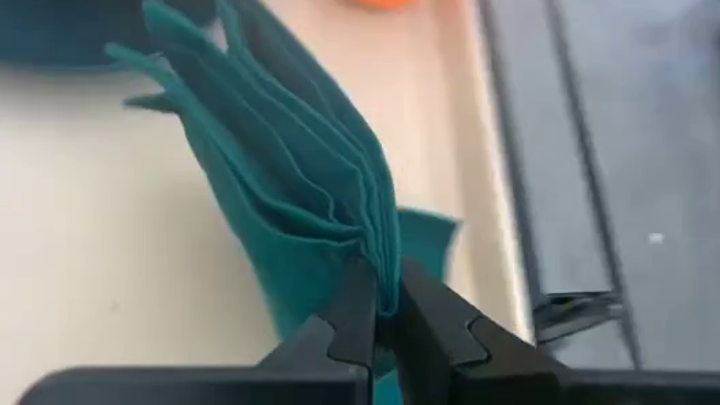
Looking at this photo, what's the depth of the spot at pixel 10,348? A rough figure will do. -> 7 inches
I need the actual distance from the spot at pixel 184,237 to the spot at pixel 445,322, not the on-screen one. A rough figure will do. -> 7 inches
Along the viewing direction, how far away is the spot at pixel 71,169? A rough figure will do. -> 8 inches
